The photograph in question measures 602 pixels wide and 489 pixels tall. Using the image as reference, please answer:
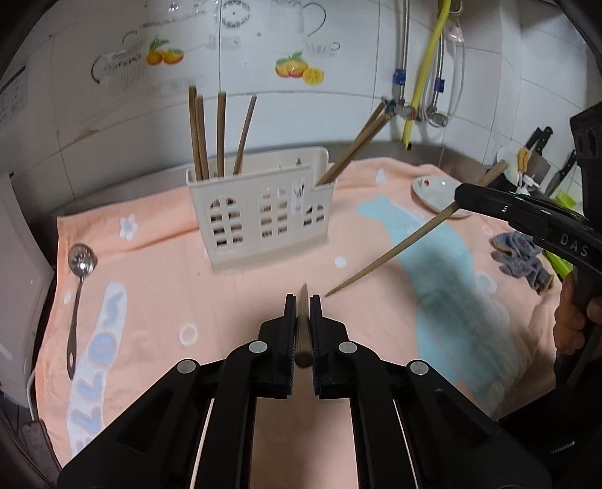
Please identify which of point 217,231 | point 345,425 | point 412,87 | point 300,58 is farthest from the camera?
point 412,87

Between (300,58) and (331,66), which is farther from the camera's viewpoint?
(331,66)

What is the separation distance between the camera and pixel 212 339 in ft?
0.77

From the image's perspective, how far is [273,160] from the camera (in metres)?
0.31

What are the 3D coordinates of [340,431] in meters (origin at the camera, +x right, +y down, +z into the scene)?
(0.035, 0.177, 0.163)

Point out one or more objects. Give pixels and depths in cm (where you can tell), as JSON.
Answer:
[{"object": "slotted metal spoon", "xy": [77, 297]}, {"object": "peach towel", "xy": [233, 301], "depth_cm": 28.0}, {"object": "cream utensil holder", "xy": [263, 214], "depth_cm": 28.5}]

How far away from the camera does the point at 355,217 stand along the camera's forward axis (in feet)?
1.46

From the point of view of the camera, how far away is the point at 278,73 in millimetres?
333

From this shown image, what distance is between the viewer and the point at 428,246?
0.38 m

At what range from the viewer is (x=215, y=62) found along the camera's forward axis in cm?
27.6

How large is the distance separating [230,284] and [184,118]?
0.948 ft

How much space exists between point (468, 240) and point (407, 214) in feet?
0.49

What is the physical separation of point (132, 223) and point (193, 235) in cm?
12.4

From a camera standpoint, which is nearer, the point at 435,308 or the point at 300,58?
the point at 435,308

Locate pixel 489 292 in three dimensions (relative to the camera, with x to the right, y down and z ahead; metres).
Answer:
(0.316, 0.082, 0.293)

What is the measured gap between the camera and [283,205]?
289 mm

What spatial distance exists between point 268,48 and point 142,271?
1.416 ft

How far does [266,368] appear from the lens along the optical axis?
7.2 centimetres
